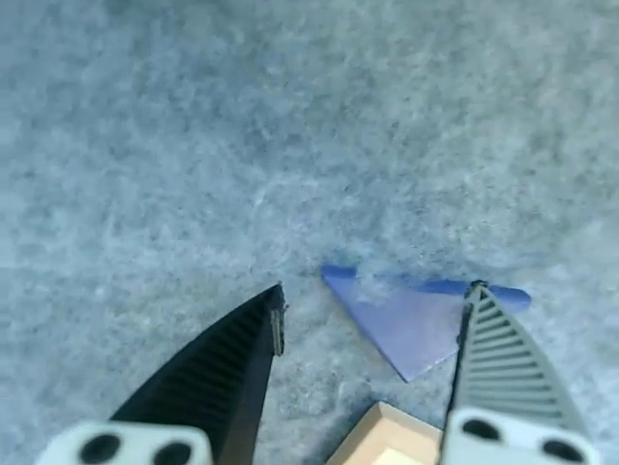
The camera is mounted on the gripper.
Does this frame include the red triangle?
No
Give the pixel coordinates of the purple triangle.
(411, 325)
